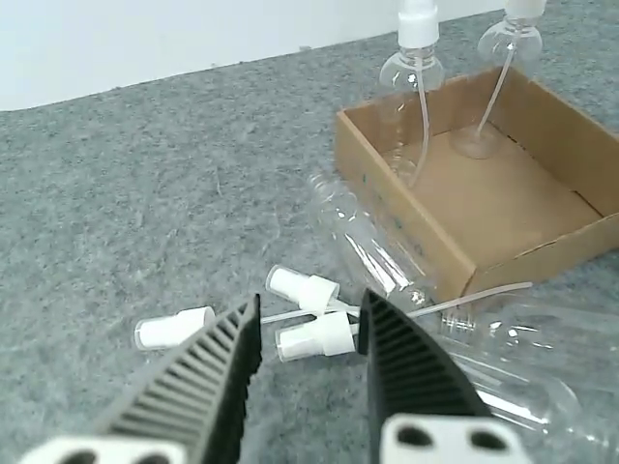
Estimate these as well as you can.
<question>Could you estimate how far the point at x=249, y=210 is from the camera?
A: 11.6 cm
B: 31.6 cm
C: 19.1 cm</question>
<answer>B: 31.6 cm</answer>
<question>Is the point at x=68, y=368 at less than 35 cm from the camera?
A: No
B: Yes</question>
<answer>B: Yes</answer>
<question>What's the depth of the point at x=185, y=149 in this frame?
A: 20.9 cm
B: 36.7 cm
C: 11.9 cm</question>
<answer>B: 36.7 cm</answer>
<question>How far away from the viewer does the point at x=208, y=35 sit?
A: 101.5 cm
B: 47.0 cm
C: 21.8 cm</question>
<answer>B: 47.0 cm</answer>
<question>Give the 3D distance separating the point at x=249, y=210 and the point at x=208, y=35.
A: 13.3 cm
B: 6.9 cm
C: 25.8 cm</question>
<answer>C: 25.8 cm</answer>
